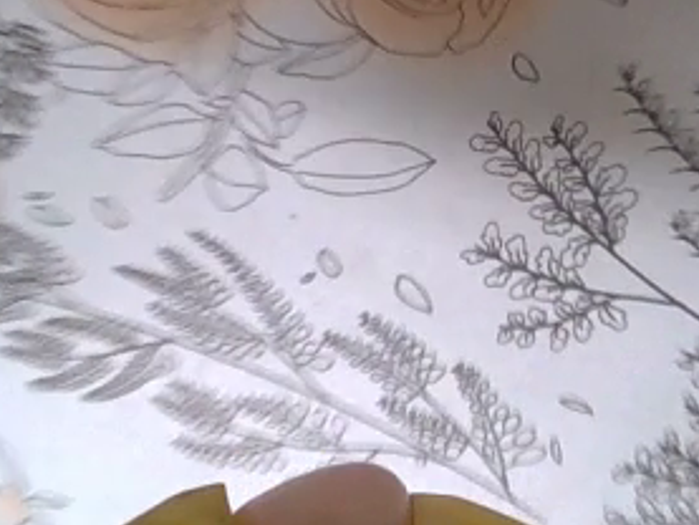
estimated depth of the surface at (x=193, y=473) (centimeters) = 16.3
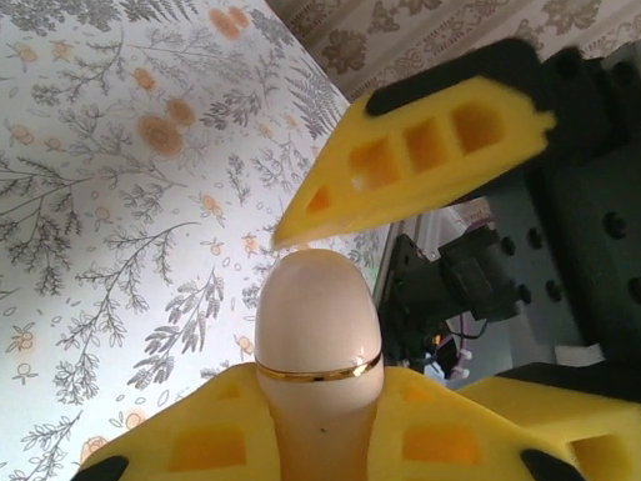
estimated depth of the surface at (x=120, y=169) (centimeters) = 34.0
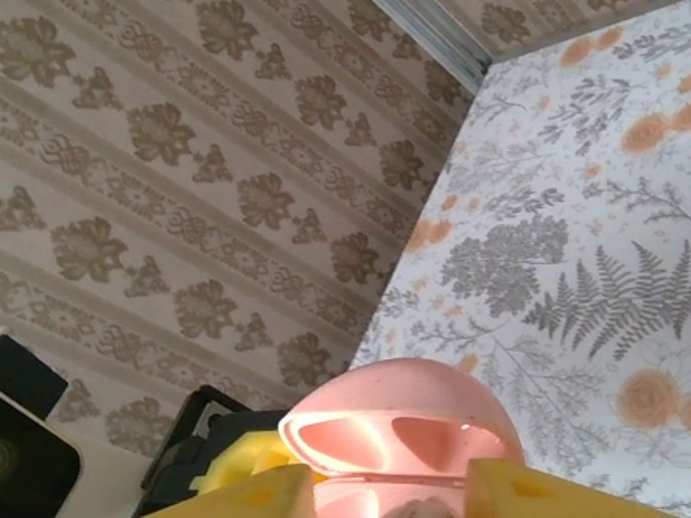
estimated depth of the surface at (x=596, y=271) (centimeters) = 47.3
